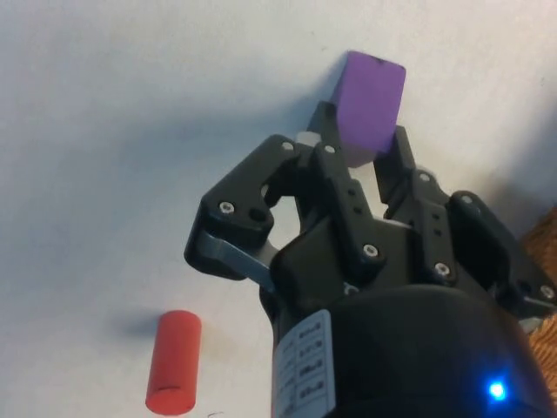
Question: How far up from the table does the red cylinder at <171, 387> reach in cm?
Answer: 6.1 centimeters

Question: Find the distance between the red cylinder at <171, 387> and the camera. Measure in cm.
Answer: 30.9 centimeters

